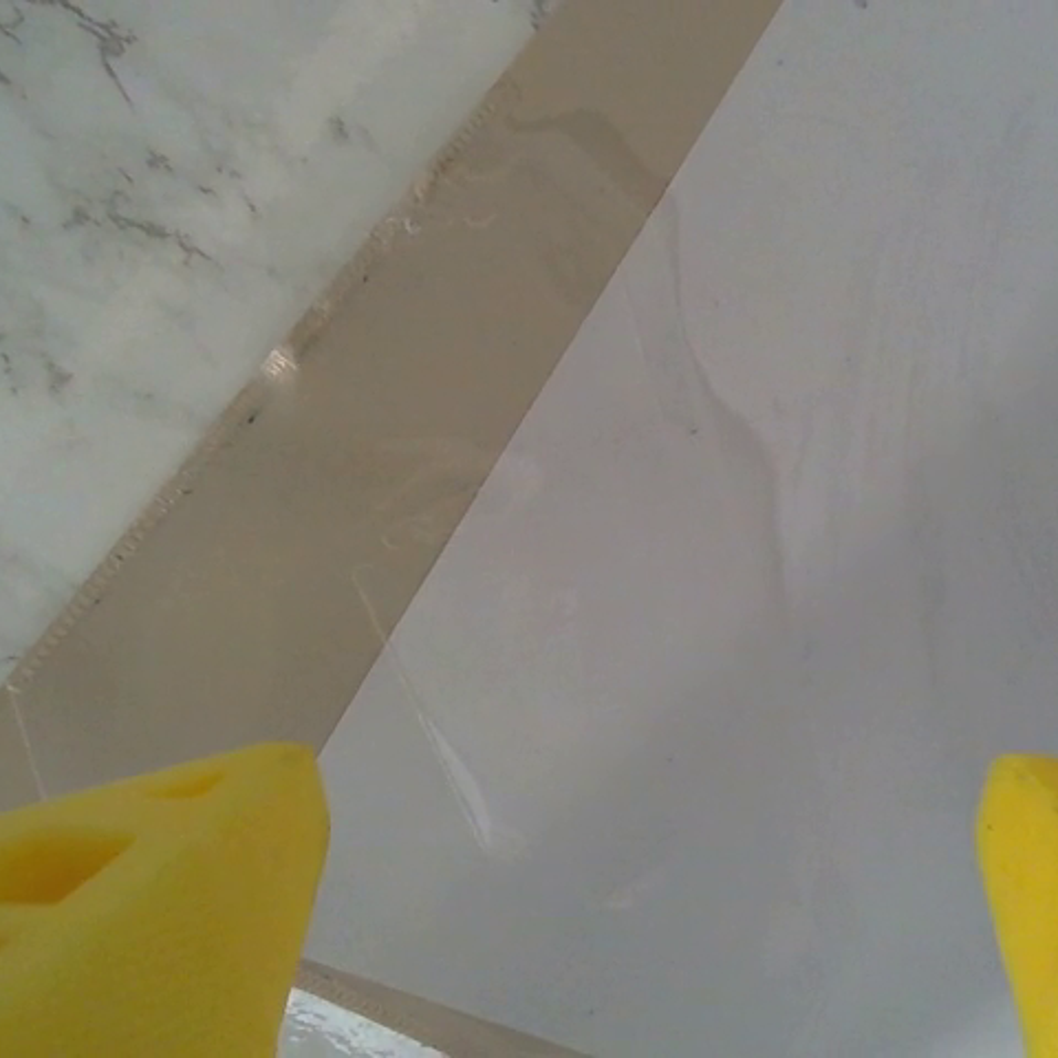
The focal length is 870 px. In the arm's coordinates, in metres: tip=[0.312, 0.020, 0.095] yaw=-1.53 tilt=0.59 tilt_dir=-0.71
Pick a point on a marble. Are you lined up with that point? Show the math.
Marble: at (166, 170)
Going straight down, the gripper lands at: (481, 634)
Gap right in the image ≈ -0.053 m
Gap up in the image ≈ 0.084 m
Image right, in the arm's axes = (cos(yaw), sin(yaw)) = (cos(-1.53), sin(-1.53)) = (0.041, -0.999)
Image up, in the arm's axes = (-sin(yaw), cos(yaw)) = (0.999, 0.041)
Move = gap right * image right + gap up * image up = -0.053 * (0.041, -0.999) + 0.084 * (0.999, 0.041) = (0.082, 0.056) m
Goal = tip + move = (0.312, 0.020) + (0.082, 0.056) = (0.394, 0.076) m
Length of the move = sqrt(0.082^2 + 0.056^2) = 0.099 m
Lined up (within 0.02 m)? 0.099 >= 0.02, so no
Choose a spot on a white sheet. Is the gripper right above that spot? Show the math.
White sheet: at (935, 457)
Going straight down, the gripper lands at: (481, 634)
Gap right in the image ≈ 0.111 m
Gap up in the image ≈ 0.036 m
Image right, in the arm's axes = (cos(yaw), sin(yaw)) = (cos(-1.53), sin(-1.53)) = (0.041, -0.999)
Image up, in the arm's axes = (-sin(yaw), cos(yaw)) = (0.999, 0.041)
Move = gap right * image right + gap up * image up = 0.111 * (0.041, -0.999) + 0.036 * (0.999, 0.041) = (0.041, -0.109) m
Goal = tip + move = (0.312, 0.020) + (0.041, -0.109) = (0.353, -0.089) m
Length of the move = sqrt(0.041^2 + (-0.109)^2) = 0.116 m
Lined up (within 0.02 m)? 0.116 >= 0.02, so no
